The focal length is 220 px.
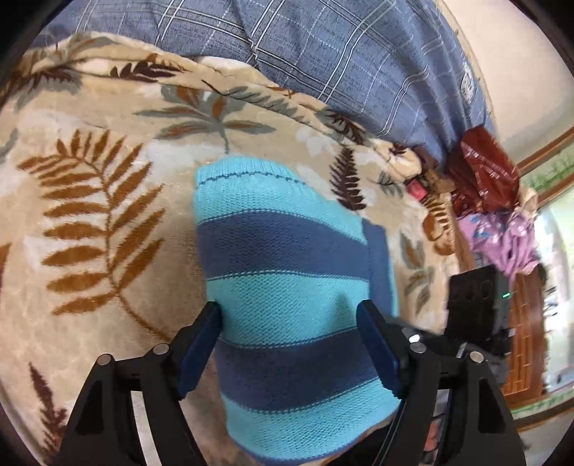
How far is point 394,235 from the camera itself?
36.2cm

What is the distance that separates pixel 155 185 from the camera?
0.558ft

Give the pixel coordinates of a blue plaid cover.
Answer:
[341, 54]

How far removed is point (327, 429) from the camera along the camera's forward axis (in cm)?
8.6

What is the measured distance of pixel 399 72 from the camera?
34.6cm

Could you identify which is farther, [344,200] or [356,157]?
[356,157]

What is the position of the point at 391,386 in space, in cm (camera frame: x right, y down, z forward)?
(3.9, 5.3, 6.5)

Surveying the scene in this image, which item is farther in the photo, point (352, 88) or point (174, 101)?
point (352, 88)

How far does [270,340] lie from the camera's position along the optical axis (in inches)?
4.16

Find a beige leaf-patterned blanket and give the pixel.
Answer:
[93, 215]

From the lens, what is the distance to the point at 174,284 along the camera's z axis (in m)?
0.15

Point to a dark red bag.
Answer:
[484, 167]

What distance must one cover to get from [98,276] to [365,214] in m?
0.34

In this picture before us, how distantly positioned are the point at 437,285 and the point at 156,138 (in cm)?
58.6

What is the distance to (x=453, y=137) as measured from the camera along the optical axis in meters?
0.53

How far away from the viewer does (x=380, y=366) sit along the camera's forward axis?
0.08 metres

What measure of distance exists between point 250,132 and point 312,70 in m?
0.20

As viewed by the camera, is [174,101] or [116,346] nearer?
[116,346]

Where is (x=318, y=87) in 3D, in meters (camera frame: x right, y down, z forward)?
(0.058, -0.307, 0.353)

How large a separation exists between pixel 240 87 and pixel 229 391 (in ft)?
1.20
